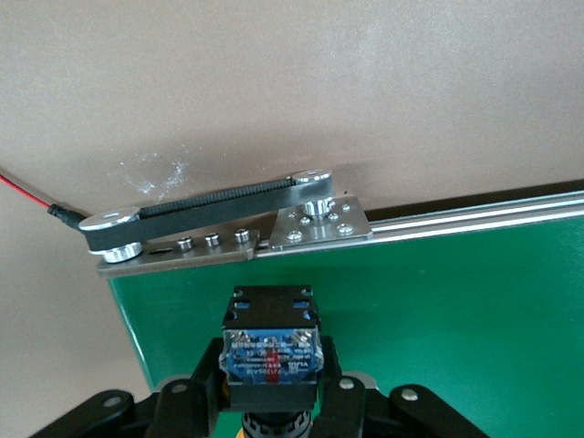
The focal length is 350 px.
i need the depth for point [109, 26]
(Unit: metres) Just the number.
0.194
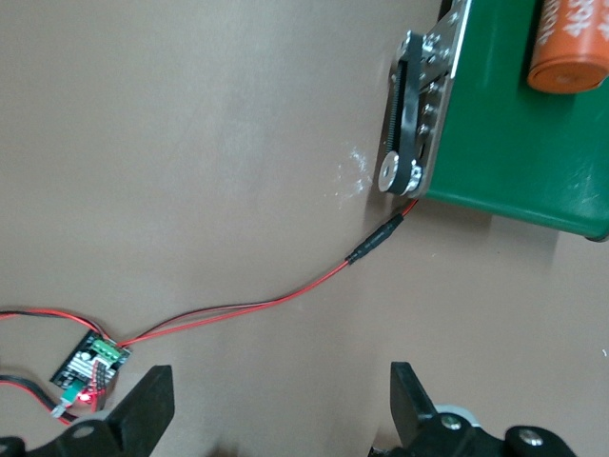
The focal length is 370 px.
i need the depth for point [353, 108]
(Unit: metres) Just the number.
0.303
